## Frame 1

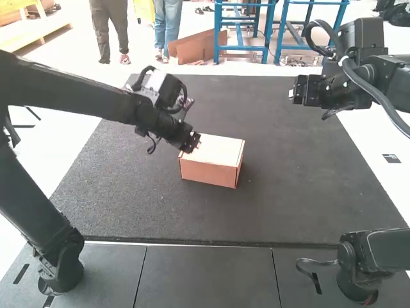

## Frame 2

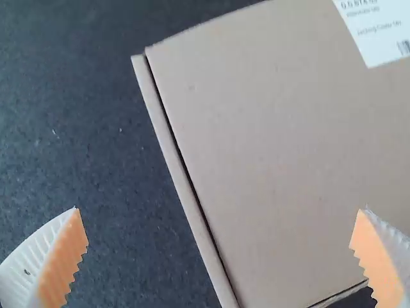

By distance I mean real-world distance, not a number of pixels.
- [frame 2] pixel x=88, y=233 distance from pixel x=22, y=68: 7.1 inches
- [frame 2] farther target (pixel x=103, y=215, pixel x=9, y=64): pixel x=9, y=64
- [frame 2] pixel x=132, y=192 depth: 9.8 inches
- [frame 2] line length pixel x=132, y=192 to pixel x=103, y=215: 1.1 inches
